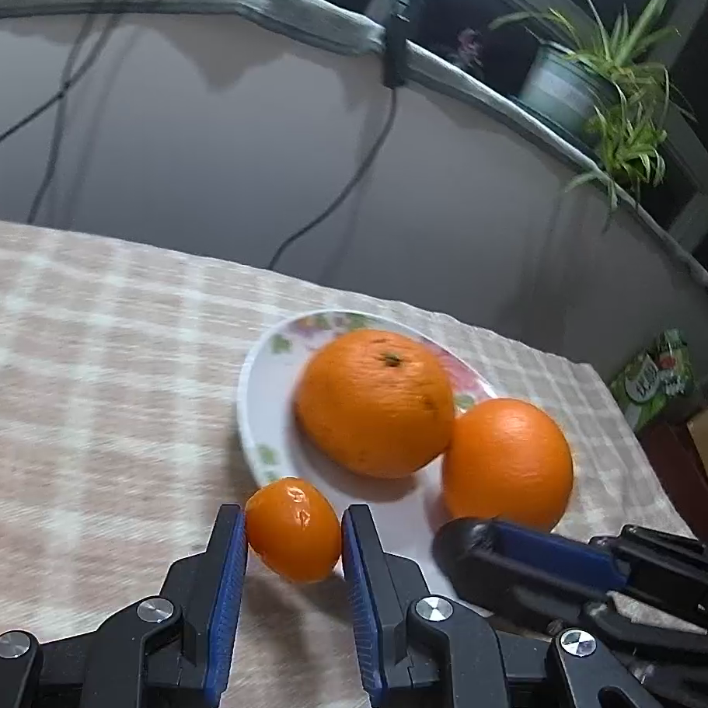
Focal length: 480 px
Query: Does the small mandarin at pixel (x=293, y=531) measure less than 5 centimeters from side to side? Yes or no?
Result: Yes.
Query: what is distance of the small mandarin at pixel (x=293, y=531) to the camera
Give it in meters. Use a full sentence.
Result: The small mandarin at pixel (x=293, y=531) sits 0.115 meters from the camera.
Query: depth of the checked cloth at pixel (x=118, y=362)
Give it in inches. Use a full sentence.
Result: The checked cloth at pixel (x=118, y=362) appears at a camera distance of 8.7 inches.
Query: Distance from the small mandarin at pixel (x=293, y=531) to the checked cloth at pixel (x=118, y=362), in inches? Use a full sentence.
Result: The straight-line distance between the checked cloth at pixel (x=118, y=362) and the small mandarin at pixel (x=293, y=531) is 5.7 inches.
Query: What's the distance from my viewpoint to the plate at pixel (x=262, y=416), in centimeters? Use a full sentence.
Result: The plate at pixel (x=262, y=416) has a depth from the camera of 19.8 centimeters.
